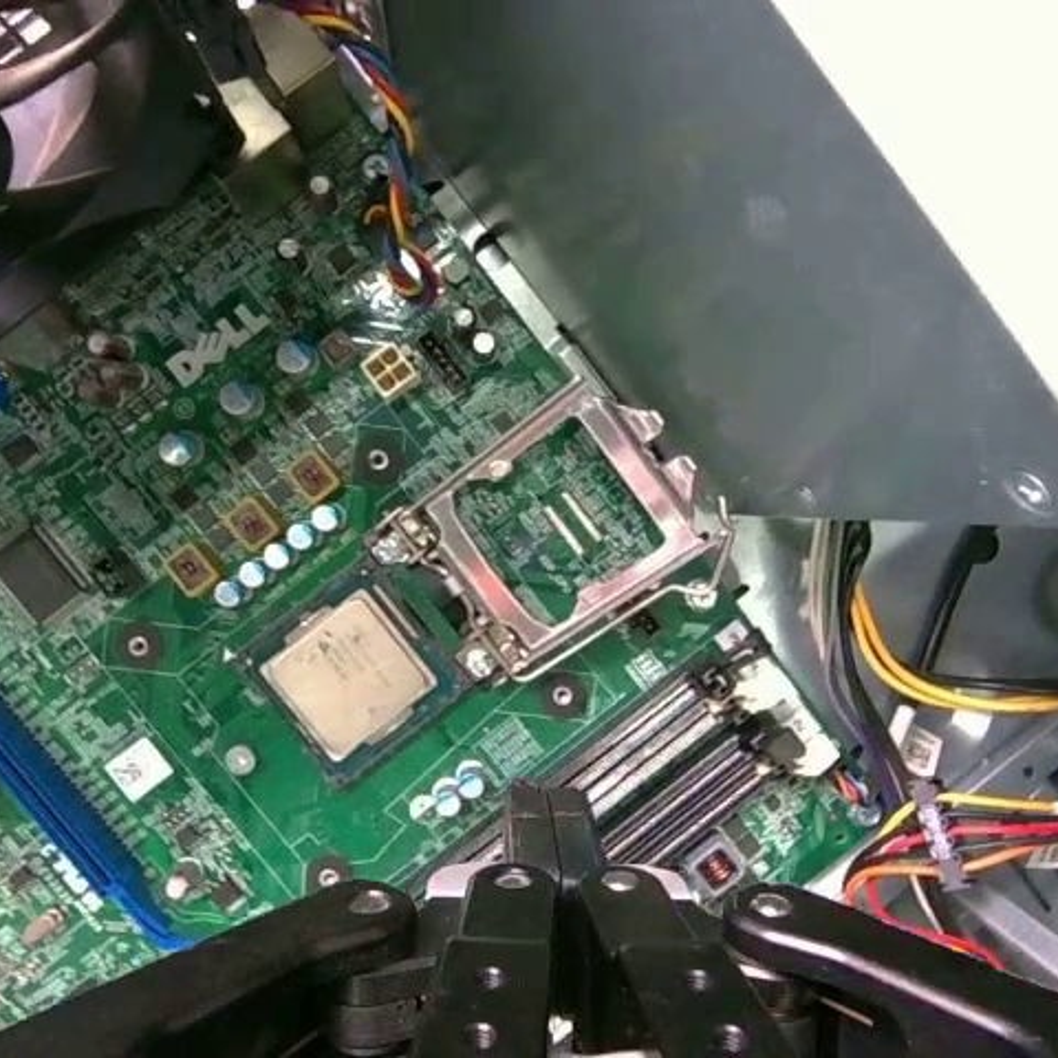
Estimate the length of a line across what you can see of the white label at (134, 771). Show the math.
Real size ≈ 1.3 cm
Edges: (117, 785), (159, 754)
Size in pixels = √((159 − 117)² + (785 − 754)²) = 52 px
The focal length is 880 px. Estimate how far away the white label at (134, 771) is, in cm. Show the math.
Distance from the camera = focal length × real size / size in pixels = 880 × 1.3 / 52 = 22.0 cm
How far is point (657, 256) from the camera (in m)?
0.141
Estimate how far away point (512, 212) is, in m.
0.197
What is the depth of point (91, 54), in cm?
13.0
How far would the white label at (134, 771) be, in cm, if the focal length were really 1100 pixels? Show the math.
Distance from the camera = focal length × real size / size in pixels = 1100 × 1.3 / 52 = 27.5 cm
